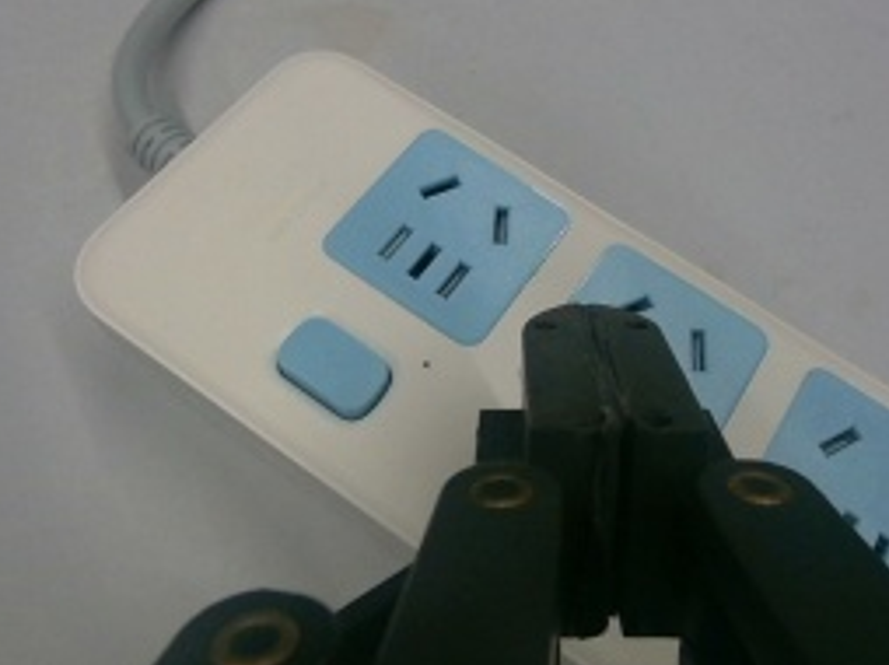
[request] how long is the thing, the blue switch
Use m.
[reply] 0.018
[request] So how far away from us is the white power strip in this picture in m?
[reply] 0.131
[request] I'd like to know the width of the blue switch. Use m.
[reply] 0.012
